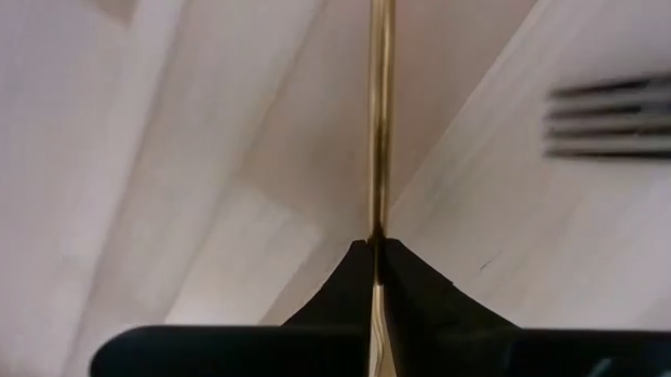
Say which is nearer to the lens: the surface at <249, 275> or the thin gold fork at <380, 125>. The thin gold fork at <380, 125>
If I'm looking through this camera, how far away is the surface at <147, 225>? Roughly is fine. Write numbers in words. One hundred twenty-seven millimetres
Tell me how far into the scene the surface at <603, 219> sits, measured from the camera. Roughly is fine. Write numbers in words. One hundred nine millimetres
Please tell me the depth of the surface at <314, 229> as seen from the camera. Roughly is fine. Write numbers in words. One hundred twenty millimetres
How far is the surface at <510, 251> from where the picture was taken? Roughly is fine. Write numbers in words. One hundred sixteen millimetres
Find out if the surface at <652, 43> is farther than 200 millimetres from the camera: No
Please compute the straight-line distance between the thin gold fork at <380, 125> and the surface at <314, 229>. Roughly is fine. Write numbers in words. Forty-two millimetres
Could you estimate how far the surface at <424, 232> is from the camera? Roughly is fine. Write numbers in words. One hundred seventeen millimetres
